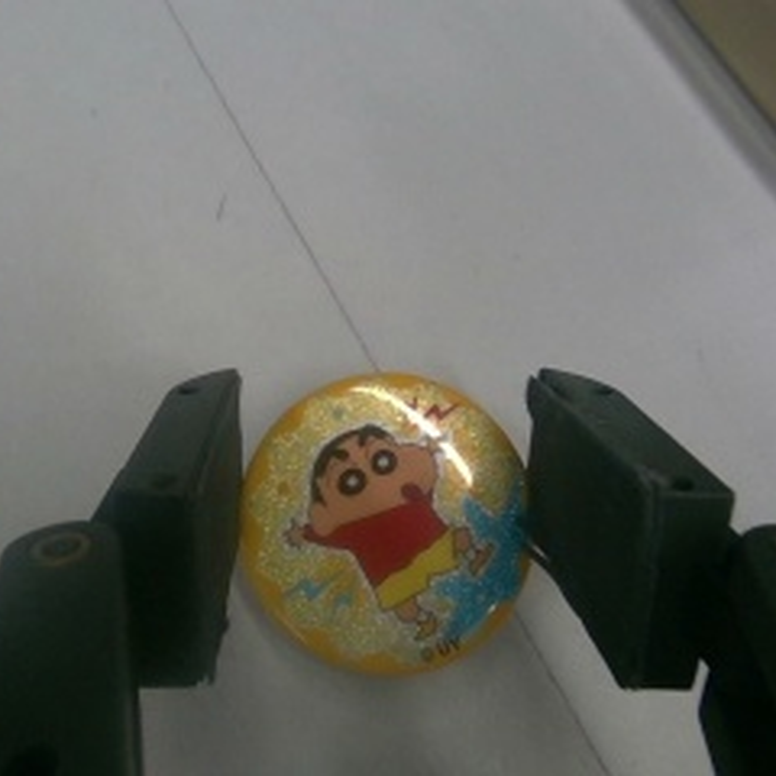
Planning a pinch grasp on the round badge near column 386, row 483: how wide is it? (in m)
About 0.035 m.

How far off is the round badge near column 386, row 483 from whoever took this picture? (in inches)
Roughly 3.5 in from the viewpoint.

